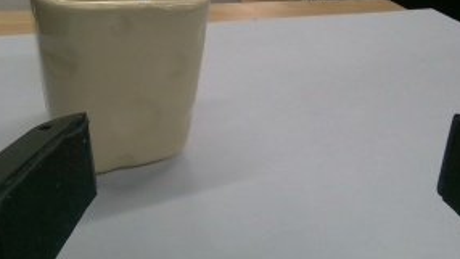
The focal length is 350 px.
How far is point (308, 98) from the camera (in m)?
0.328
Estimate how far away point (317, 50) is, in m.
0.414
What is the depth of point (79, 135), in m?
0.086
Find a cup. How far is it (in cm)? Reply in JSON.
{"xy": [123, 44], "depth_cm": 16.0}
